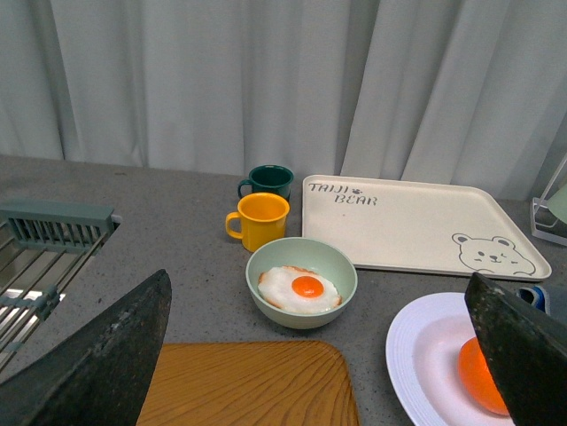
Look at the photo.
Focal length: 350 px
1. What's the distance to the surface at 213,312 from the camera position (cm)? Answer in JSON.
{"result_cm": 44.3}
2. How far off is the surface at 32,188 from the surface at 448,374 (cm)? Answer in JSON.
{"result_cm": 76.8}
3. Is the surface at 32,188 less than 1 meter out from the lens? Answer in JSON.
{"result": true}
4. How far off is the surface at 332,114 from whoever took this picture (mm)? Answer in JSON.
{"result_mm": 662}
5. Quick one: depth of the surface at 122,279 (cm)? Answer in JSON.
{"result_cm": 48.7}
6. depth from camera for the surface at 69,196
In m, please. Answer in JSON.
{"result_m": 0.664}
